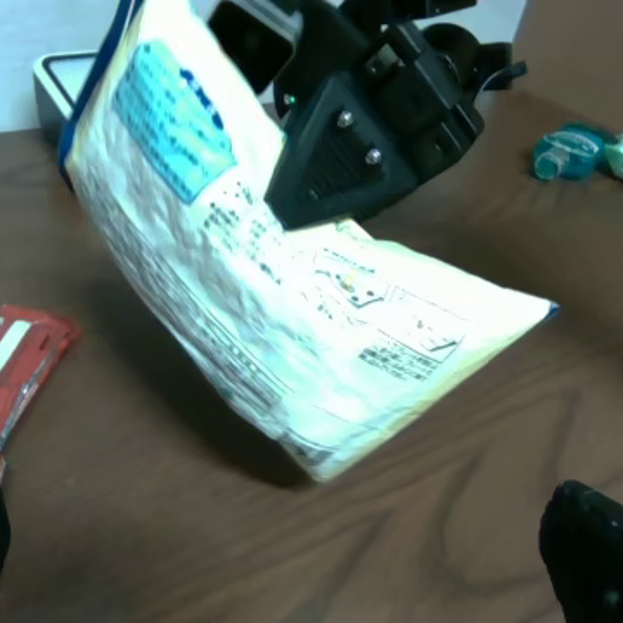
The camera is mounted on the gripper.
Jaw opening for the bottle located at (568, 154)? 8.3 centimeters
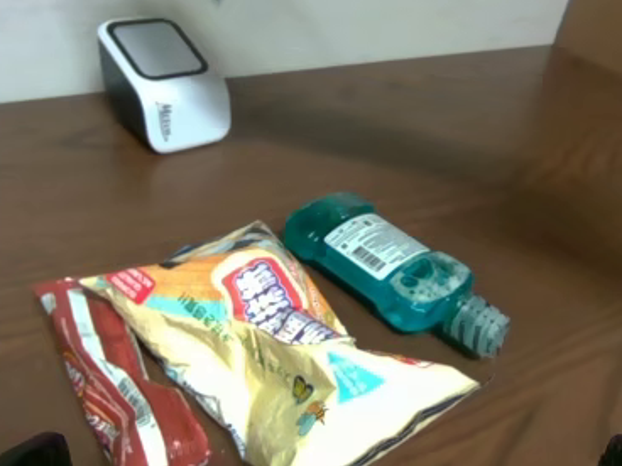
Jaw opening for the teal Listerine bottle? 5.7 centimeters
